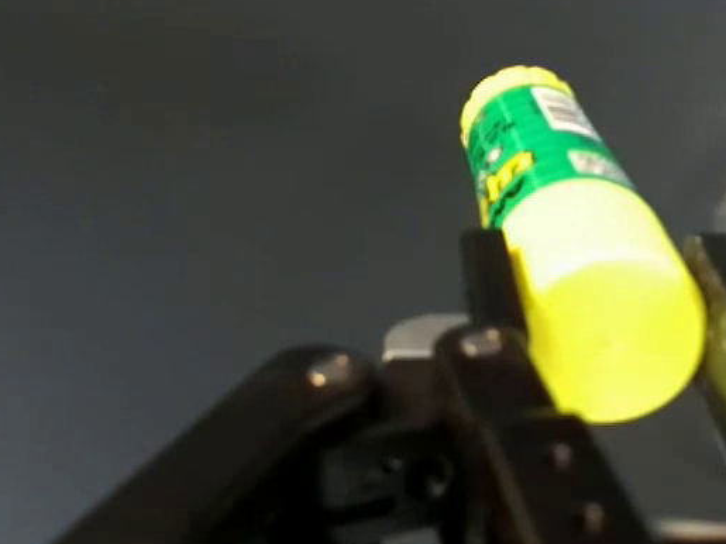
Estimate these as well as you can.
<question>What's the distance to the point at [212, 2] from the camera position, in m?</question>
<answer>About 0.321 m.</answer>
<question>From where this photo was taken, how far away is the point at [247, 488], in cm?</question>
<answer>It's about 10.2 cm away.</answer>
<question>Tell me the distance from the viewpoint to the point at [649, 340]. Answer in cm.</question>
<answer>I'd estimate 15.8 cm.</answer>
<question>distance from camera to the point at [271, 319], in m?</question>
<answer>Around 0.367 m.</answer>
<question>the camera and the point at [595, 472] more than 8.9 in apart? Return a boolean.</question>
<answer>false</answer>
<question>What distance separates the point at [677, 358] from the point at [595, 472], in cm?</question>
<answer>Estimated: 6.9 cm.</answer>
